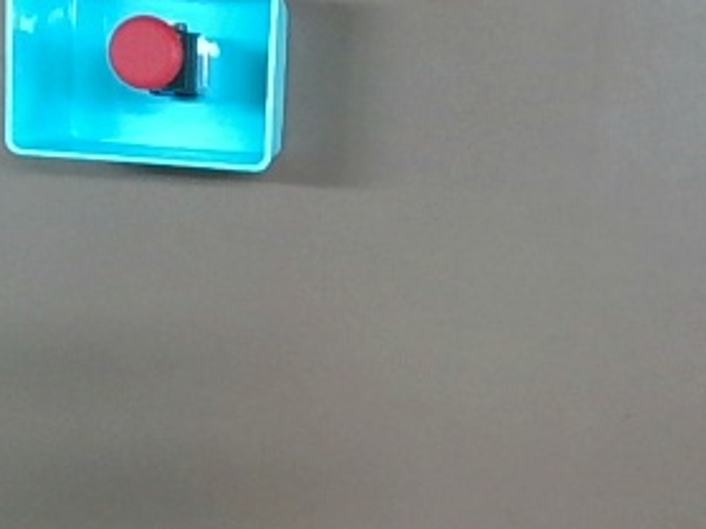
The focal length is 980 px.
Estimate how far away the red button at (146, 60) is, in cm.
51.0
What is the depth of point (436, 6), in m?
0.588
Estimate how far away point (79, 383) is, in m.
0.619
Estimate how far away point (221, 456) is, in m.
0.628
